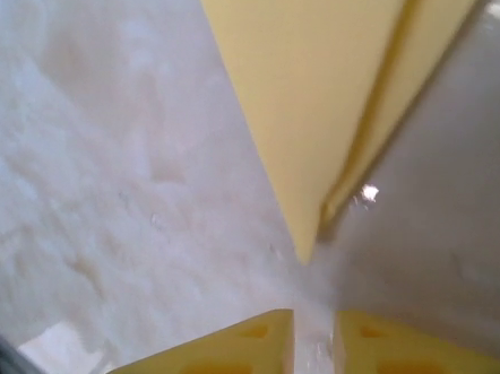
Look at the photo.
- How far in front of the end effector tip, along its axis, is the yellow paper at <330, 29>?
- approximately 0.9 centimetres
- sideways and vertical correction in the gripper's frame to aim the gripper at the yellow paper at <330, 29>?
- 0.3 centimetres to the right and 6.0 centimetres up
